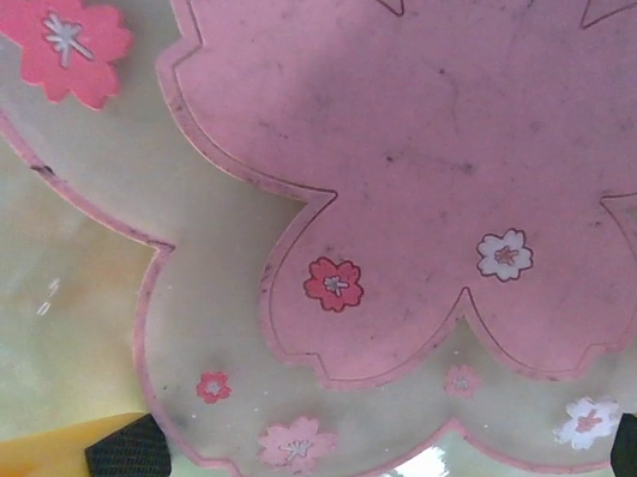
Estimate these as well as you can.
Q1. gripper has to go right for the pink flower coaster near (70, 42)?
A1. No

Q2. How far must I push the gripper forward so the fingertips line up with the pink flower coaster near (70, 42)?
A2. 0.6 centimeters

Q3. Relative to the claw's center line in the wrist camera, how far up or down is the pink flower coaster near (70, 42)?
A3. Up by 6.7 centimeters

